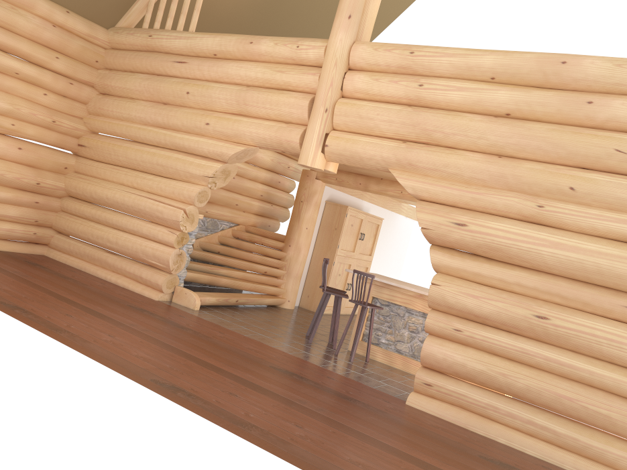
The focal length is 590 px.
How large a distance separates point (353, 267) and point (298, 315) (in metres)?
2.28

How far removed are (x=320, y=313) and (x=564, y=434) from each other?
13.5ft

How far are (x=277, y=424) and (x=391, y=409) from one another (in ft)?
6.29

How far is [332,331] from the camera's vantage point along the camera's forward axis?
9850mm

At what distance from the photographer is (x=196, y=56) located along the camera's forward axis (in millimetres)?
10170

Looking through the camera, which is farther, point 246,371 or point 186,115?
point 186,115

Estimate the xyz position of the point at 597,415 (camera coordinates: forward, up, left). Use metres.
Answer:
(6.14, -1.87, -2.94)

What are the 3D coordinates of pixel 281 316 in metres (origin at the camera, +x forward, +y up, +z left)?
(11.26, -1.53, 0.59)

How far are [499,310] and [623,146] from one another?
7.28 feet

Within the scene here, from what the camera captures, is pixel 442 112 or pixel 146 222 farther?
pixel 146 222

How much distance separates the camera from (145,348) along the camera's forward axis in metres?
6.68

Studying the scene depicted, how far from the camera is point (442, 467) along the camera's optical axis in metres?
5.29

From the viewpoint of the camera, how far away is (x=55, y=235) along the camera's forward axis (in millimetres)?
11265

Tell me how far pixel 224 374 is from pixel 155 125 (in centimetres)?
543

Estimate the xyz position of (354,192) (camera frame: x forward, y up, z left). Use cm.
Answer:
(1407, 102, -97)

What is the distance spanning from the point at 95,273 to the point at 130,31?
4452mm

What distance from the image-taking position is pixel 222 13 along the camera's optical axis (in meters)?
12.2

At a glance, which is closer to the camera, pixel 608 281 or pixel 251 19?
pixel 608 281

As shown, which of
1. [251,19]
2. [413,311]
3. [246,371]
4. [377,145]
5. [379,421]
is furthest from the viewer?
[251,19]

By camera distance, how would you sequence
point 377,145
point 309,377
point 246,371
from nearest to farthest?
1. point 246,371
2. point 309,377
3. point 377,145

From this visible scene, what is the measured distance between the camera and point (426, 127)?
298 inches

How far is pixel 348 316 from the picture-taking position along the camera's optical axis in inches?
534

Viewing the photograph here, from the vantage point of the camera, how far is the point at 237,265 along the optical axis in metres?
11.9
